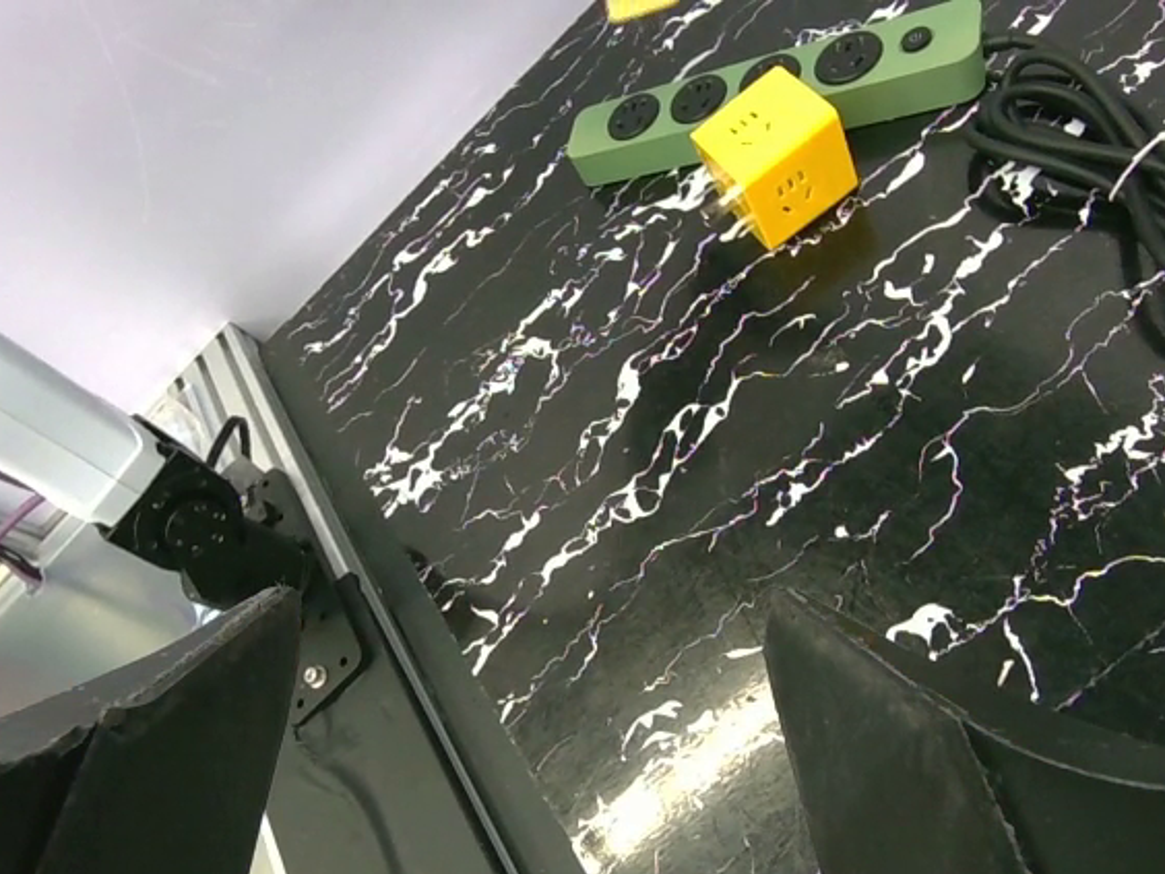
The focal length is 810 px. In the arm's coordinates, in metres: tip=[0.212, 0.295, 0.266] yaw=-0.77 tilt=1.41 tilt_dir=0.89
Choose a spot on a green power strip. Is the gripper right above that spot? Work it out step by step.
Green power strip: pixel (914, 63)
Spot straight below the gripper: (837, 804)
Gap right in the image ≈ 0.117 m
Gap up in the image ≈ 0.357 m
Image right, in the arm's axes = (cos(yaw), sin(yaw)) = (cos(-0.77), sin(-0.77)) = (0.718, -0.696)
Image up, in the arm's axes = (-sin(yaw), cos(yaw)) = (0.696, 0.718)
Move = gap right × image right + gap up × image up = 0.117 × (0.718, -0.696) + 0.357 × (0.696, 0.718) = (0.332, 0.175) m
Goal = tip + move = (0.212, 0.295) + (0.332, 0.175) = (0.544, 0.470) m
Distance to move = √(0.332² + 0.175²) = 0.375 m
Lined up (within 0.02 m)? 0.375 ≥ 0.02, so no
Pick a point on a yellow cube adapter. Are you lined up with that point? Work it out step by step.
Yellow cube adapter: pixel (775, 155)
Spot straight below the gripper: (837, 804)
Gap right in the image ≈ 0.041 m (measured in the arm's xy plane; from this camera angle, the point appears left of the landing spot)
Gap up in the image ≈ 0.302 m
Image right, in the arm's axes = (cos(yaw), sin(yaw)) = (cos(-0.77), sin(-0.77)) = (0.718, -0.696)
Image up, in the arm's axes = (-sin(yaw), cos(yaw)) = (0.696, 0.718)
Move = gap right × image right + gap up × image up = 0.041 × (0.718, -0.696) + 0.302 × (0.696, 0.718) = (0.240, 0.188) m
Goal = tip + move = (0.212, 0.295) + (0.240, 0.188) = (0.452, 0.483) m
Distance to move = √(0.240² + 0.188²) = 0.305 m
Lined up (within 0.02 m)? 0.305 ≥ 0.02, so no
